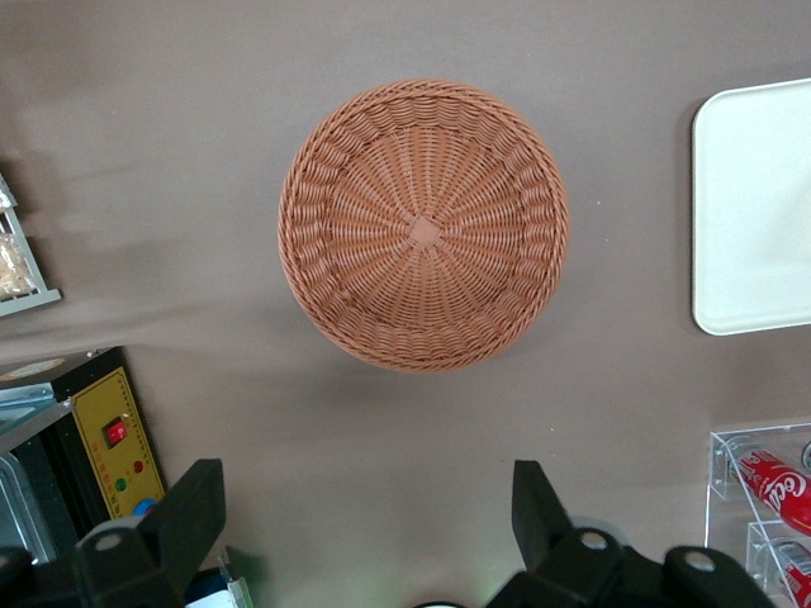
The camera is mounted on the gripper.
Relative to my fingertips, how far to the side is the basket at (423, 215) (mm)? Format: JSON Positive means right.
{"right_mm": 30}
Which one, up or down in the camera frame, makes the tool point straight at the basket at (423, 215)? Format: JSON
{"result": "up"}
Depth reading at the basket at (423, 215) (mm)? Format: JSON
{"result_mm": 529}
